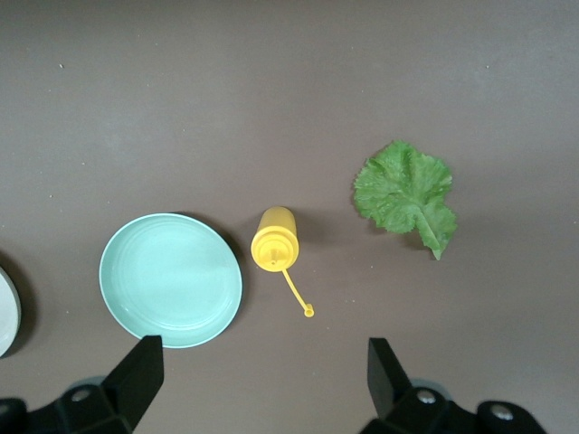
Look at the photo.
tool tip to the yellow squeeze bottle ... 176 mm
distance camera to the leaf ... 460 mm
offset from gripper axis to the leaf ... 160 mm right, then 69 mm up
